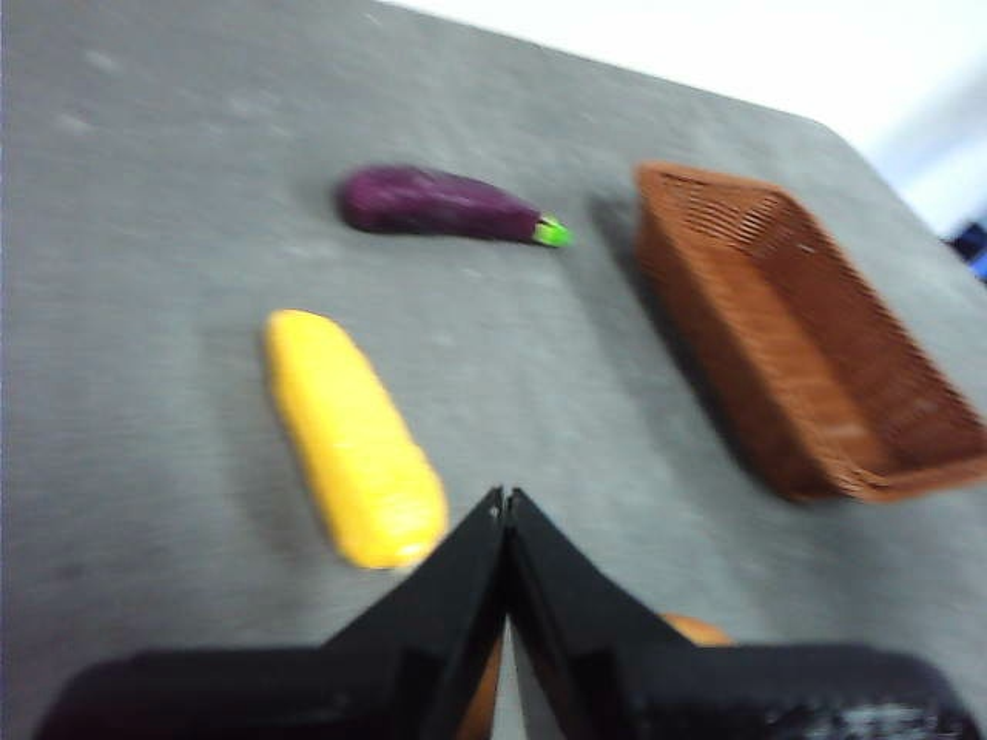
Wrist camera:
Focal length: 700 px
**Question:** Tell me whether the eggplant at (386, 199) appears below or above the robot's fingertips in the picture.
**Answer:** Above

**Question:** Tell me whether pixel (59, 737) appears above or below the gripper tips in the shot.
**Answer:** Below

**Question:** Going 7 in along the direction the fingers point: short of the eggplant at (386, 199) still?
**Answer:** Yep

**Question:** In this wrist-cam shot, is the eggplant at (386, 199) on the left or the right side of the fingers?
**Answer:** Left

